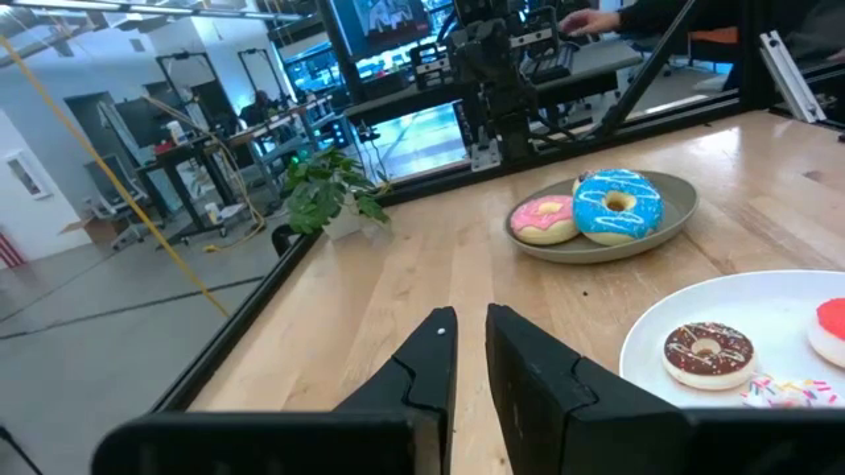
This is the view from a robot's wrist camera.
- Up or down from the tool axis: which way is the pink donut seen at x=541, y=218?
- Down.
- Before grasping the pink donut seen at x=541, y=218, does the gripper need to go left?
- No.
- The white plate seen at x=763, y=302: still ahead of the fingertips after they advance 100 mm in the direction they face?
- Yes.
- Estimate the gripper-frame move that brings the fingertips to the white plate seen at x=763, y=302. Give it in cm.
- Right: 21.9 cm; down: 8.1 cm; forward: 16.0 cm.
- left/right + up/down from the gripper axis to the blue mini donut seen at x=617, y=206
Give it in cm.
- Right: 17.9 cm; down: 5.6 cm.
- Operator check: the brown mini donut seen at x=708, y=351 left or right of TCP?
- Right.
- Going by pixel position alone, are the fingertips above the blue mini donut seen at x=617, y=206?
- No.
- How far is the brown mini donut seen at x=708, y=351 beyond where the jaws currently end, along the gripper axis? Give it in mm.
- 129 mm.
